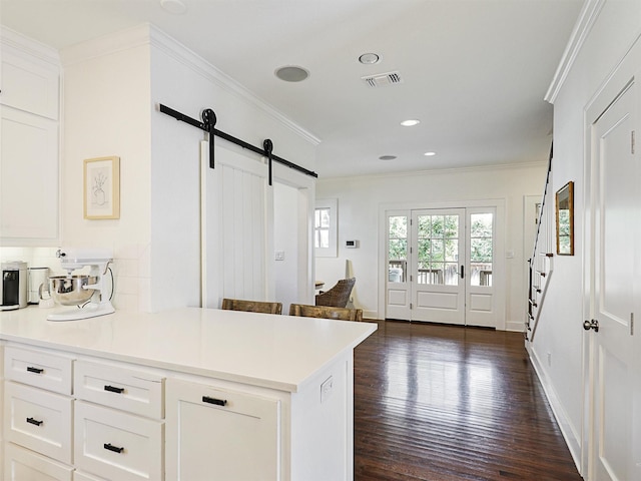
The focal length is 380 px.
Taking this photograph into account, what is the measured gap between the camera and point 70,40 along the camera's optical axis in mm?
2371

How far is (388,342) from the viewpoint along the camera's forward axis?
16.6 feet

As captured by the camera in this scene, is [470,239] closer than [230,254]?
No

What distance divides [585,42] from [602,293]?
146cm

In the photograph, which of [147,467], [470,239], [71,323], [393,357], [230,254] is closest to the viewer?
[147,467]

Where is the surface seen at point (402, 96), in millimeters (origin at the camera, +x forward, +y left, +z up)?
(3229, -702, 1235)

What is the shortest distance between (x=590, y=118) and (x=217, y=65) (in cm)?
237

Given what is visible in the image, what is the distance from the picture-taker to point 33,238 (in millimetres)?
2381

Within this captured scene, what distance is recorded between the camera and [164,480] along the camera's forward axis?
137 cm

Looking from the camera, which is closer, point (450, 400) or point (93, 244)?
point (93, 244)

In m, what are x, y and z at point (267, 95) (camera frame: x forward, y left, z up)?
(3.19, 0.45, 1.23)

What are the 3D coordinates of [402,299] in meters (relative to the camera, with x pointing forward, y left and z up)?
(6.66, -1.45, -1.04)

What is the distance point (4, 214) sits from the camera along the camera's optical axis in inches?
87.7

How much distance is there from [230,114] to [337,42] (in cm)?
104

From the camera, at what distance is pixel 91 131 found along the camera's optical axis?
96.3 inches

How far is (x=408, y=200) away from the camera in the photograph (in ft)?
21.7

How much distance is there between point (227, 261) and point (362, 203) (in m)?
4.39

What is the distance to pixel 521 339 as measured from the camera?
5.35 metres

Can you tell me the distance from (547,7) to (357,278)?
5.29m

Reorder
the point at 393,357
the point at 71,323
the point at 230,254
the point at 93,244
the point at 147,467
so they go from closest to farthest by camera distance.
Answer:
the point at 147,467
the point at 71,323
the point at 93,244
the point at 230,254
the point at 393,357

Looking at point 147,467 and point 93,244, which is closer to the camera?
point 147,467

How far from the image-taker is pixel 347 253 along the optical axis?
7039 millimetres

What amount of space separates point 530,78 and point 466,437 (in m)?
2.66
